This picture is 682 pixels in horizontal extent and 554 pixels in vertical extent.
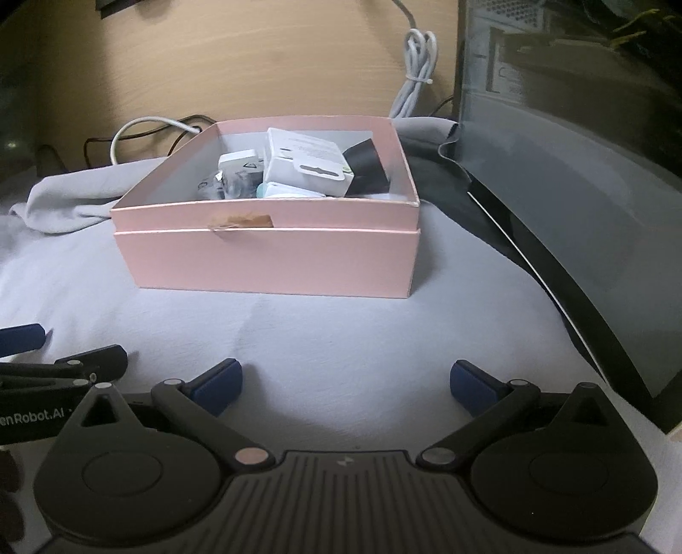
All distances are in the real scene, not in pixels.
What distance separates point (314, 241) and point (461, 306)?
3.87 inches

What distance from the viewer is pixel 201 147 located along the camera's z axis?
0.892ft

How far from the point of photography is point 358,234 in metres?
0.17

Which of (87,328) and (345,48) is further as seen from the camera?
(345,48)

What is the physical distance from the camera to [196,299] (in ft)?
0.64

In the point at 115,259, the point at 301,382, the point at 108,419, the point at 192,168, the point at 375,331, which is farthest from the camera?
the point at 192,168

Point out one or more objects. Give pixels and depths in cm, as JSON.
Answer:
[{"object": "white charger block", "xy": [241, 166], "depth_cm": 28.7}, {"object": "white carton", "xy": [307, 160], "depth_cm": 22.6}, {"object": "black cylinder", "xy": [367, 164], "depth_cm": 26.4}, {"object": "dark panel", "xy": [575, 238], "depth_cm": 16.0}]

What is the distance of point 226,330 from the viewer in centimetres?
17.6

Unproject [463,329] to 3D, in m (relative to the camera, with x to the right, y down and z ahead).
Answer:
(0.067, 0.022, 0.176)

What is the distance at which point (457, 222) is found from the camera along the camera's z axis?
268 mm

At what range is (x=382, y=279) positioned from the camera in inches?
7.39

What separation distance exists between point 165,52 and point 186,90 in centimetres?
7.5

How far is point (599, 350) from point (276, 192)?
0.776 feet

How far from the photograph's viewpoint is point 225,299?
0.20 m

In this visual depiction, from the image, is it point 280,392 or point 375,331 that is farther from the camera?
point 375,331

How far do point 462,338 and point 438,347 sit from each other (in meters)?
0.02

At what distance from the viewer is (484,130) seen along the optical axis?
261mm

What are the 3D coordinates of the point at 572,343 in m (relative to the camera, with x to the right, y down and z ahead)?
(0.138, 0.031, 0.159)
